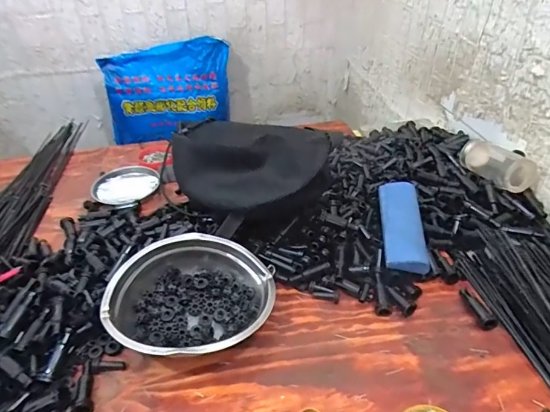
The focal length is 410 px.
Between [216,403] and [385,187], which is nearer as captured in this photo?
[216,403]

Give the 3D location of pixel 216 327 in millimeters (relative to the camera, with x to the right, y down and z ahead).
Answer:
(-82, 168, 570)

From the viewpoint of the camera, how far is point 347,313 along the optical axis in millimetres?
596

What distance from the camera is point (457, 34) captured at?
0.96 meters

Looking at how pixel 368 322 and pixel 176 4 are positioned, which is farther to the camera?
pixel 176 4

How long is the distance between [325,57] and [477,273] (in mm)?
1543

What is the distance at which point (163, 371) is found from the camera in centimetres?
52.9

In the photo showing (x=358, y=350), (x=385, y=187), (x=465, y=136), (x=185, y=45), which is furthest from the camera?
(x=185, y=45)

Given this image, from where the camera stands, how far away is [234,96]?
2.04 m

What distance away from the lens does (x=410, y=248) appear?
0.60 m

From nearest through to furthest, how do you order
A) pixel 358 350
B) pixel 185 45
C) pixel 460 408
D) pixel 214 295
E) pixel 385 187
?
pixel 460 408
pixel 358 350
pixel 214 295
pixel 385 187
pixel 185 45

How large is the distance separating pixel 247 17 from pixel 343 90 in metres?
0.54

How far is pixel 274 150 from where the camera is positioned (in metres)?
0.64

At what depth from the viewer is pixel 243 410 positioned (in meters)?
0.48

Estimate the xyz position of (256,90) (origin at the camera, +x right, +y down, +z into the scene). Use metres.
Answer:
(-0.092, -0.578, 2.047)

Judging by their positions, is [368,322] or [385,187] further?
[385,187]

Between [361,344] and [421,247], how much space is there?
0.557 feet

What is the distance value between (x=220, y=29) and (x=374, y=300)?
1.58 metres

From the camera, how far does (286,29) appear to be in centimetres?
187.4

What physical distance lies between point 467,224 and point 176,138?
520 millimetres

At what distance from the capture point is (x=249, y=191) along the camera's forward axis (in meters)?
0.65

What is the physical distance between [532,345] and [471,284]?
0.11 m

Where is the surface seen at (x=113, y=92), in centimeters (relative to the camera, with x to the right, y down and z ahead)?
(-62.5, -43.8, 158.5)
